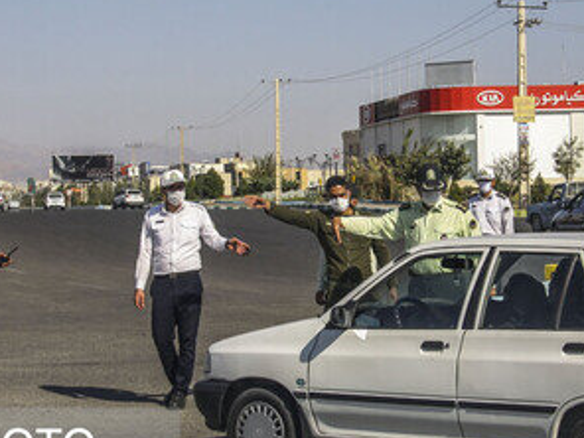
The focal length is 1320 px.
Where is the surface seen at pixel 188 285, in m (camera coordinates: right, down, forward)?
(-0.86, 0.55, 11.00)

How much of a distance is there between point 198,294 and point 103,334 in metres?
6.99

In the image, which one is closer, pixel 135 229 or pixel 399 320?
pixel 399 320

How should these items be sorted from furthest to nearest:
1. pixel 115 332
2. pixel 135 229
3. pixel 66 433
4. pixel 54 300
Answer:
pixel 135 229 > pixel 54 300 > pixel 115 332 > pixel 66 433

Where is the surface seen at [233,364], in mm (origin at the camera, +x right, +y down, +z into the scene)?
(-370, 927, 8466)

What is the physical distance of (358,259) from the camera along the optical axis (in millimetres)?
10417

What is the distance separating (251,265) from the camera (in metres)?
32.2

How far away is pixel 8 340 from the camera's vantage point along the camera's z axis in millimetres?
17264

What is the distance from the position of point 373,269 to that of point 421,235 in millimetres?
667

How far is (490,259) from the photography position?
7721 mm

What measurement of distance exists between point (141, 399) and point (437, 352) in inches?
186

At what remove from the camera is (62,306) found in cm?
2269

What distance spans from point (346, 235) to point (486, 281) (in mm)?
2831

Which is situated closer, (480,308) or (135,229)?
(480,308)

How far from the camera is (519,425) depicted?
23.9 feet

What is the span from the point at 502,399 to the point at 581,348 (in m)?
0.55

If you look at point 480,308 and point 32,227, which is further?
point 32,227

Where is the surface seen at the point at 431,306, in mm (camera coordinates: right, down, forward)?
(833, 526, 7862)

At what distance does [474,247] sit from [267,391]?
5.27 feet

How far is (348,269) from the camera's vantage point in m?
10.4

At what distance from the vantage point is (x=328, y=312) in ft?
27.2

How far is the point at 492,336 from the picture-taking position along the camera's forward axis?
295 inches

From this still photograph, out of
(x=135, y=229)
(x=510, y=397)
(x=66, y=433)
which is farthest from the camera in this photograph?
(x=135, y=229)
